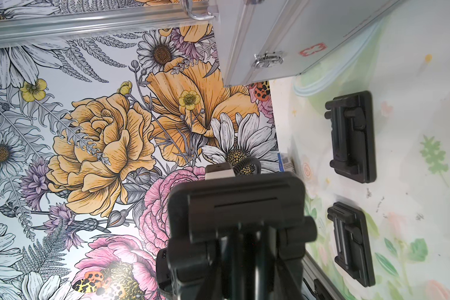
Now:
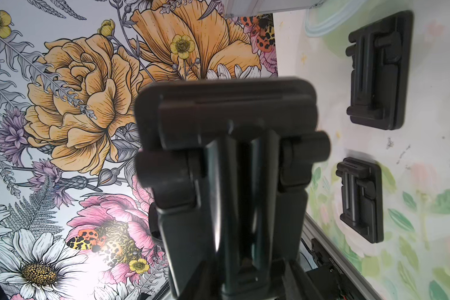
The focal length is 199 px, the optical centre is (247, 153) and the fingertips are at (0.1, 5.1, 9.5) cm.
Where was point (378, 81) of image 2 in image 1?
[351, 142]
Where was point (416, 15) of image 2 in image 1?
[373, 96]
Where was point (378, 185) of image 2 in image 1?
[363, 230]
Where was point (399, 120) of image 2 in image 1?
[372, 175]
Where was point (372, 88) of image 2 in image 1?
[347, 148]
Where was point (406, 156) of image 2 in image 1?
[382, 206]
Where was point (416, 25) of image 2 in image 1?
[374, 103]
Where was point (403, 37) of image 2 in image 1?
[365, 111]
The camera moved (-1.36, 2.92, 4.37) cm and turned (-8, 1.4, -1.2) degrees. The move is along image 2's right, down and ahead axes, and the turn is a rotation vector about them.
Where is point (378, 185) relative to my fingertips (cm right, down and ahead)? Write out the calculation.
Match in image 1: (363, 230)
Lens distortion: small
Without the rotation = (363, 230) rotated by (8, -1.4, 1.2) degrees = (351, 201)
Parallax in x = 351 - 378 = -27 px
Pixels from centre = 351 - 247 = 104 px
Depth = (focal length × move right - pixels from centre × move ahead) / parallax = (199 × (-1.36) - 104 × 4.37) / (-27) = (-270.64 - 454.48) / (-27) = -725.12 / (-27) = 26.9 cm
Right of the camera ≈ 17.7 cm
Down from the camera ≈ 4.0 cm
Offset = (right, down, depth) - fingertips = (17.7, 4.0, 26.9) - (0.1, 5.1, 9.5) = (17.6, -1.1, 17.4) cm
Would closing now pinch that exact spot? no
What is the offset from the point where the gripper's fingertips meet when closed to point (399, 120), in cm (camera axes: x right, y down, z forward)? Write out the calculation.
Match in image 1: (372, 175)
Lens distortion: small
Without the rotation = (372, 175) rotated by (8, -1.4, 1.2) degrees = (364, 150)
Parallax in x = 364 - 399 = -35 px
Pixels from centre = 364 - 247 = 117 px
Depth = (focal length × move right - pixels from centre × move ahead) / parallax = (199 × (-1.36) - 117 × 4.37) / (-35) = (-270.64 - 511.29) / (-35) = -781.93 / (-35) = 22.3 cm
Right of the camera ≈ 17.1 cm
Down from the camera ≈ -3.5 cm
Offset = (right, down, depth) - fingertips = (17.1, -3.5, 22.3) - (0.1, 5.1, 9.5) = (17.0, -8.6, 12.8) cm
Would closing now pinch that exact spot? no
